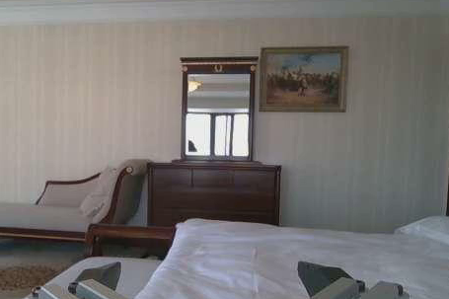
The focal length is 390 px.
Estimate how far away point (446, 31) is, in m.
3.44
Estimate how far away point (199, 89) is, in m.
3.73
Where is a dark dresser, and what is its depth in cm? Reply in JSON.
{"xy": [208, 189], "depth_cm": 335.2}
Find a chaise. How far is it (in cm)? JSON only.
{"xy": [105, 197], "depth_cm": 332.1}
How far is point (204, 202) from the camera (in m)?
3.36
